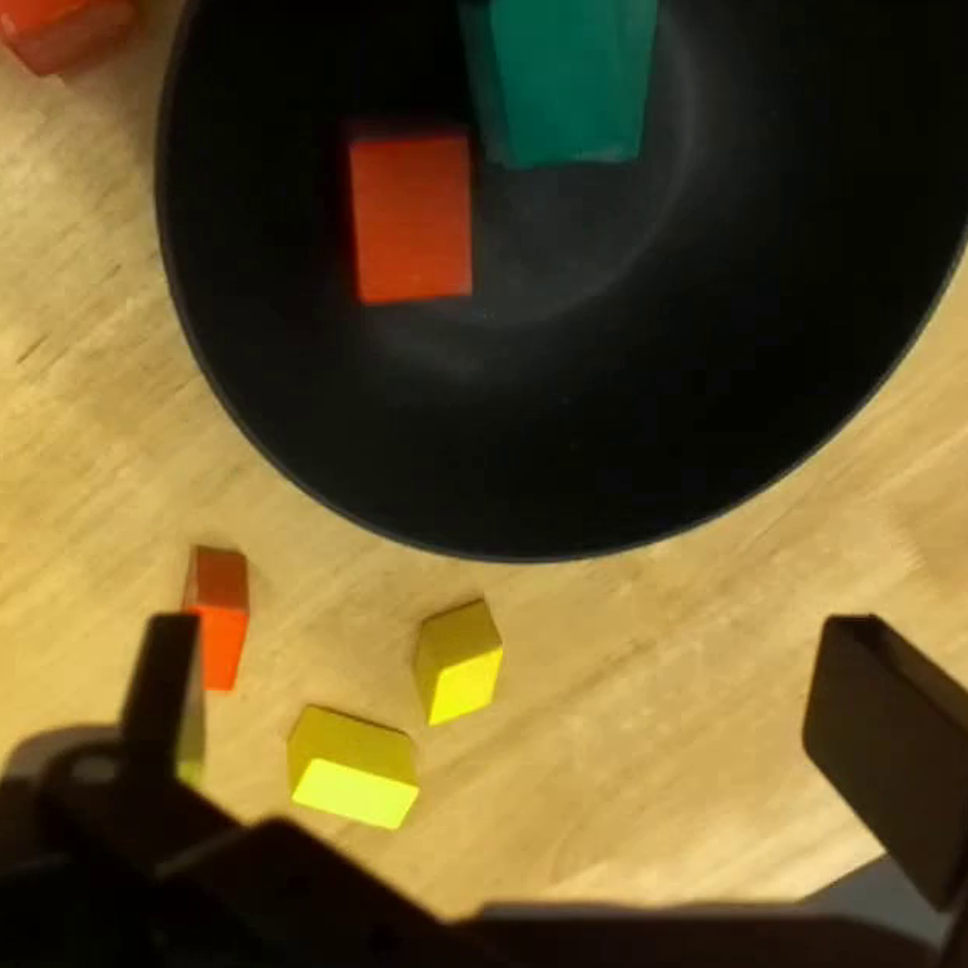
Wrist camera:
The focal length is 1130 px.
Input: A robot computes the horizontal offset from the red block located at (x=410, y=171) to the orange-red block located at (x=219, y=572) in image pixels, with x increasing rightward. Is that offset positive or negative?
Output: Negative
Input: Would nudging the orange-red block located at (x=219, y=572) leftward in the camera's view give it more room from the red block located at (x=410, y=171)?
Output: Yes
